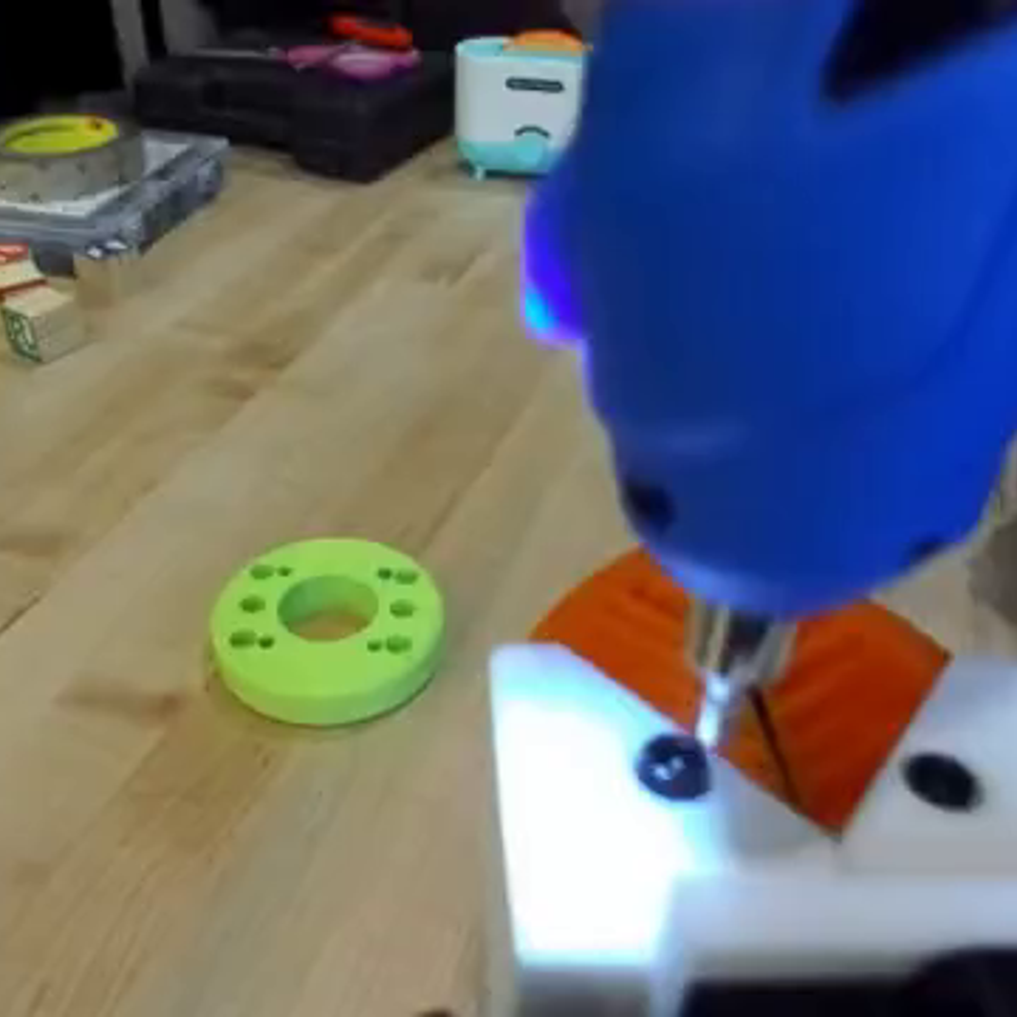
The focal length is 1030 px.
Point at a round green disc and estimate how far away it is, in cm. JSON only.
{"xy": [329, 611], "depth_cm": 41.1}
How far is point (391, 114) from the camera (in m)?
0.793
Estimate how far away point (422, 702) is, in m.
0.379
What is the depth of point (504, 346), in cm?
59.6
